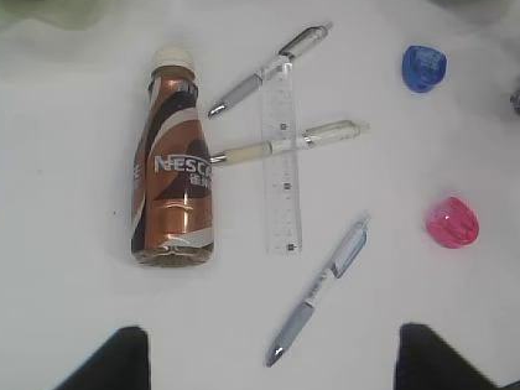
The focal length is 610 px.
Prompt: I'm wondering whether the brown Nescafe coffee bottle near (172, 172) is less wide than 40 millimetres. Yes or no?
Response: no

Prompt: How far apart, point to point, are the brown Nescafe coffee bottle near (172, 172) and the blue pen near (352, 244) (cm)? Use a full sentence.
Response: As the crow flies, the brown Nescafe coffee bottle near (172, 172) to the blue pen near (352, 244) is 16.0 centimetres.

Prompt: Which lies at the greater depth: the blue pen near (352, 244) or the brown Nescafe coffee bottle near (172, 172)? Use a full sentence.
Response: In terms of distance to the camera, between the blue pen near (352, 244) and the brown Nescafe coffee bottle near (172, 172) the larger belongs to the blue pen.

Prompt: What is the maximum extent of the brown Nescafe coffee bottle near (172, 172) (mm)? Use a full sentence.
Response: Lengthwise, the brown Nescafe coffee bottle near (172, 172) comes in at around 164 millimetres.

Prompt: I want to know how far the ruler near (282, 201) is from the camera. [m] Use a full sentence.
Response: From the viewpoint of this photo, the ruler near (282, 201) is 0.489 metres away.

